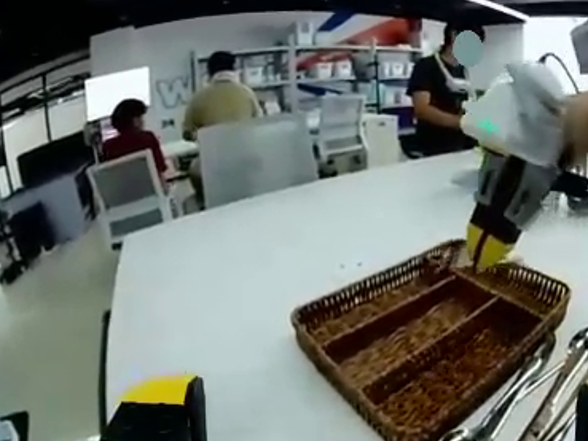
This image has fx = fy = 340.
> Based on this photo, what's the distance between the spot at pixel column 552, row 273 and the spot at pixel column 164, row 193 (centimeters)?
I get 189.6 cm.
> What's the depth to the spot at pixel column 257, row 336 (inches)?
It's about 19.6 in away.
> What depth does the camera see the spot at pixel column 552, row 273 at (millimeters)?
Roughly 486 mm.
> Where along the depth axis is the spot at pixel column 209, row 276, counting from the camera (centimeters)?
About 68.8 cm.
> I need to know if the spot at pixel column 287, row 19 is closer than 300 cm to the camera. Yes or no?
no
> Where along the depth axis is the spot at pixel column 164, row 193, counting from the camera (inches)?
Approximately 74.5 in.
